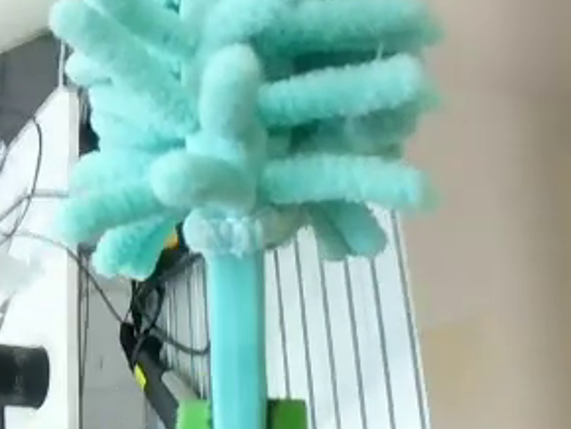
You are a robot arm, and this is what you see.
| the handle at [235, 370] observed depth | 12.0 centimetres |
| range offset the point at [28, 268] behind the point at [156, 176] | 76.9 centimetres |
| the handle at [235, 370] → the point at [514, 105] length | 28.4 centimetres |
